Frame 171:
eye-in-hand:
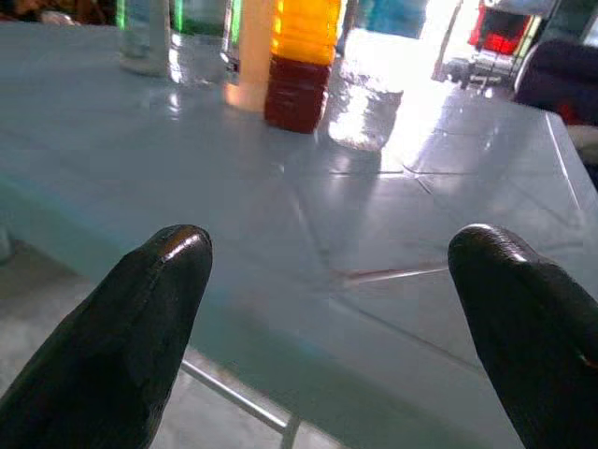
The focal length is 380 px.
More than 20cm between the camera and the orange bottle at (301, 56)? yes
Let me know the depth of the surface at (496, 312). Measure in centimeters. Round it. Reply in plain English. The distance between the lens and the surface at (496, 312) is 8cm.
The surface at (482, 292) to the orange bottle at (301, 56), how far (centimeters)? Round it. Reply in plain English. The actual distance between the surface at (482, 292) and the orange bottle at (301, 56) is close to 27cm.
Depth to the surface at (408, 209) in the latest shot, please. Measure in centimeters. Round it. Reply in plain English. Relative to the camera, the surface at (408, 209) in the latest shot sits at a depth of 25cm.
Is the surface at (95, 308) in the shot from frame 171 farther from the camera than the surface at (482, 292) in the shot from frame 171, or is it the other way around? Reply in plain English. Between the surface at (482, 292) in the shot from frame 171 and the surface at (95, 308) in the shot from frame 171, the one that lies farther from the camera is the surface at (482, 292) in the shot from frame 171.
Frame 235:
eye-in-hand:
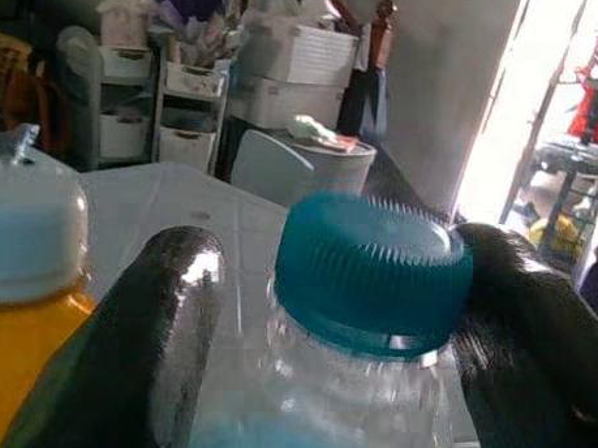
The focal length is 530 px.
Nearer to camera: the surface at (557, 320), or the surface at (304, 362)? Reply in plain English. Between the surface at (557, 320) and the surface at (304, 362), the one that comes first in depth is the surface at (557, 320).
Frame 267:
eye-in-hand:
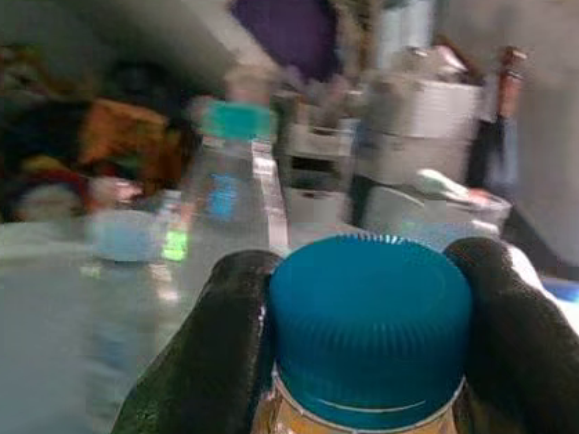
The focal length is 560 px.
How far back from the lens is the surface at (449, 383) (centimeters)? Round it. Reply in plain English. The surface at (449, 383) sits 8cm from the camera.
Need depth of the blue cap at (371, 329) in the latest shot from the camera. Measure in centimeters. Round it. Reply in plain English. The blue cap at (371, 329) in the latest shot sits 7cm from the camera.
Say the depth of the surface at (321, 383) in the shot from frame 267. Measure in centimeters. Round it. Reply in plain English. From where the picture was taken, the surface at (321, 383) in the shot from frame 267 is about 8cm away.
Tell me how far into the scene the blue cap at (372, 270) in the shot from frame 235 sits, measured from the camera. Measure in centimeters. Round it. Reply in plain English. The picture puts the blue cap at (372, 270) in the shot from frame 235 at a depth of 8cm.
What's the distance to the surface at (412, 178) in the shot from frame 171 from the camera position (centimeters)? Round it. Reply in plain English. The z-distance from the camera to the surface at (412, 178) in the shot from frame 171 is 30cm.
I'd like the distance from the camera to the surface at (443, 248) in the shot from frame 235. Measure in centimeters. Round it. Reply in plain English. The camera's distance to the surface at (443, 248) in the shot from frame 235 comes out to 8cm.
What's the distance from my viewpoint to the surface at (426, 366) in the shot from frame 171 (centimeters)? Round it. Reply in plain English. Measured from the camera, the surface at (426, 366) in the shot from frame 171 is 14cm away.
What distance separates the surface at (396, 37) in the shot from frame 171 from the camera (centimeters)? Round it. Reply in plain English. From where the picture was taken, the surface at (396, 37) in the shot from frame 171 is about 29cm away.
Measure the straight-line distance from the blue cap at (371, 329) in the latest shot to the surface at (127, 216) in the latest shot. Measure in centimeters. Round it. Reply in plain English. The distance of the blue cap at (371, 329) in the latest shot from the surface at (127, 216) in the latest shot is about 26cm.
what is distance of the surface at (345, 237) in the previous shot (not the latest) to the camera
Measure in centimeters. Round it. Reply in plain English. The surface at (345, 237) in the previous shot (not the latest) is at a depth of 8cm.
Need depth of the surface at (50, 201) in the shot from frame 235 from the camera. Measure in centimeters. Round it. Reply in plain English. From where the picture was taken, the surface at (50, 201) in the shot from frame 235 is about 10cm away.
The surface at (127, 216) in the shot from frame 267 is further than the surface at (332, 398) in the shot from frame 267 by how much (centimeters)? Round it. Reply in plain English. Depth-wise, the surface at (127, 216) in the shot from frame 267 exceeds the surface at (332, 398) in the shot from frame 267 by 24cm.
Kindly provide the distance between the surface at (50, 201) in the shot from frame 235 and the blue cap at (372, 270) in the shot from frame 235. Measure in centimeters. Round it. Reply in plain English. Straight-line distance, the surface at (50, 201) in the shot from frame 235 to the blue cap at (372, 270) in the shot from frame 235: 6cm.
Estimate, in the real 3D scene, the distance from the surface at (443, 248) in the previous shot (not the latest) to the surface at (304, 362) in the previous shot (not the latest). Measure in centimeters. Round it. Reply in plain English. A string stretched from the surface at (443, 248) in the previous shot (not the latest) to the surface at (304, 362) in the previous shot (not the latest) would measure 3cm.
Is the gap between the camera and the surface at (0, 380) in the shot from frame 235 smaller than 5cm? no
